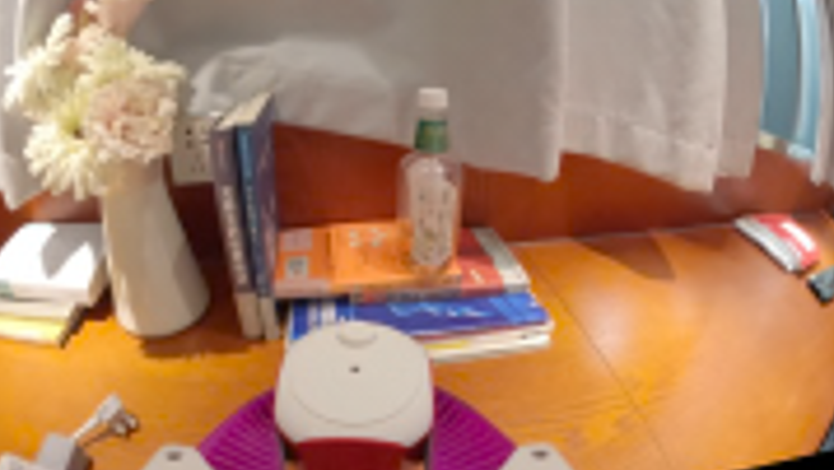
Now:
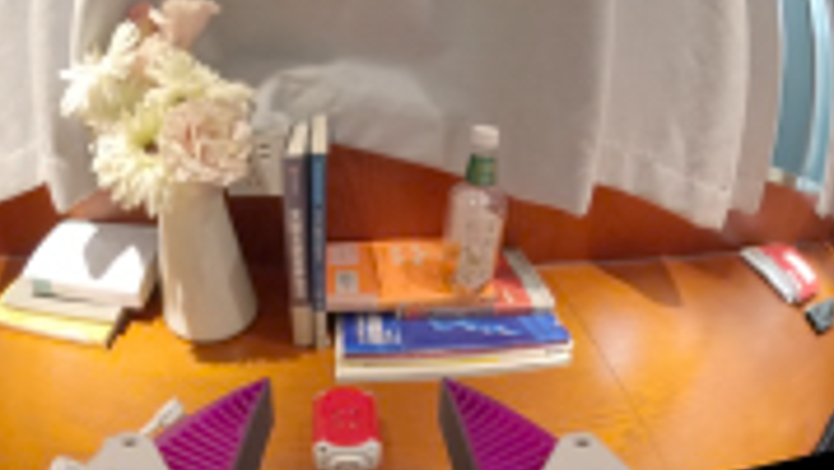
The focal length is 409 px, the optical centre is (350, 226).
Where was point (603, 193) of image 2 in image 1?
[578, 161]
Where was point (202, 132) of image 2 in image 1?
[126, 111]
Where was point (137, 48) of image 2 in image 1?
[70, 37]
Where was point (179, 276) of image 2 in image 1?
[122, 268]
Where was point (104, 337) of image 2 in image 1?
[58, 336]
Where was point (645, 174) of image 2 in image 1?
[622, 137]
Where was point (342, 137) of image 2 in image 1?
[287, 116]
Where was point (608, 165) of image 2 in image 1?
[580, 130]
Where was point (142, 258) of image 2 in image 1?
[94, 254]
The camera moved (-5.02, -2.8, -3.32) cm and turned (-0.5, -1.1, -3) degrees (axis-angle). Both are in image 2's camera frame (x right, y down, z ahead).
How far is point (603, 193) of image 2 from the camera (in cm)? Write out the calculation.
In image 1: (578, 161)
Lens distortion: too large to triangulate
Depth by eye ≈ 58.9 cm
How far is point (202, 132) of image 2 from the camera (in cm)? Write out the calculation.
In image 1: (126, 111)
Lens distortion: too large to triangulate
Depth by eye ≈ 33.0 cm
